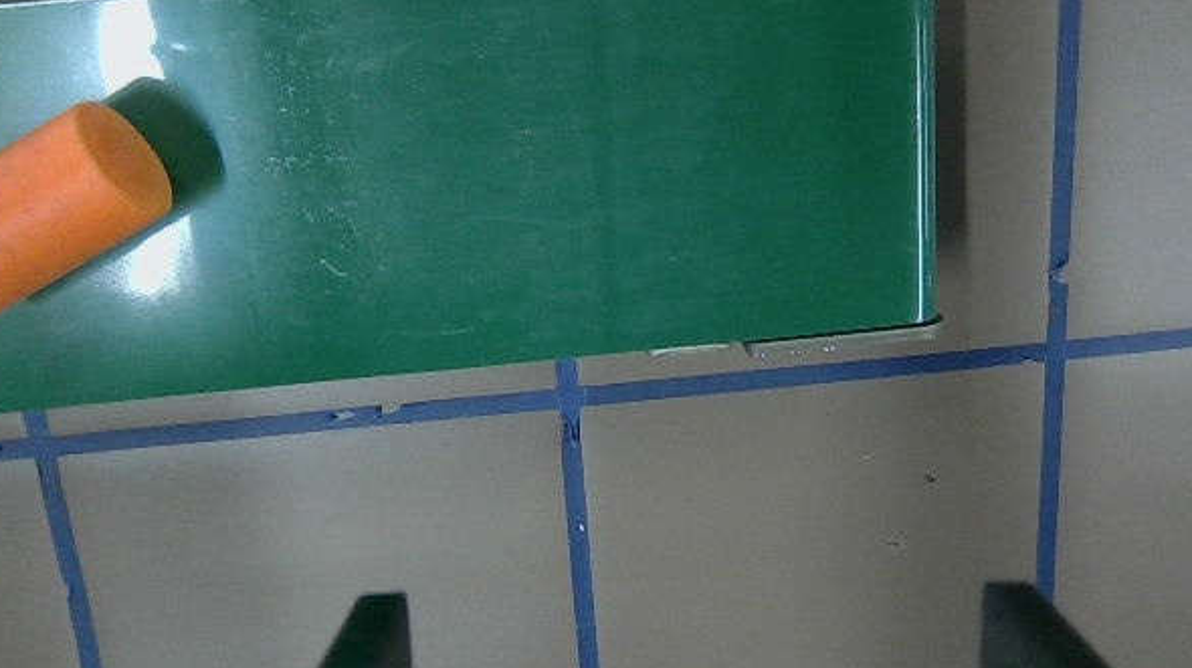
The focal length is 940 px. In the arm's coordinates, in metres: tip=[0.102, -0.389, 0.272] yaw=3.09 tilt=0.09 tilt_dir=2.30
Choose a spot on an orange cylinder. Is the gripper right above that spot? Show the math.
Orange cylinder: at (79, 184)
Going straight down, the gripper lands at: (619, 327)
Offset right in the picture ≈ -0.185 m
Offset up in the picture ≈ 0.063 m
Picture right, in the arm's axes = (cos(yaw), sin(yaw)) = (cos(3.09), sin(3.09)) = (-0.999, 0.052)
Picture up, in the arm's axes = (-sin(yaw), cos(yaw)) = (-0.052, -0.999)
Move = offset right * picture right + offset up * picture up = -0.185 * (-0.999, 0.052) + 0.063 * (-0.052, -0.999) = (0.182, -0.073) m
New position = tip + move = (0.102, -0.389) + (0.182, -0.073) = (0.284, -0.462) m
Length of the move = sqrt(0.182^2 + (-0.073)^2) = 0.196 m
Lined up (within 0.02 m)? 0.196 >= 0.02, so no
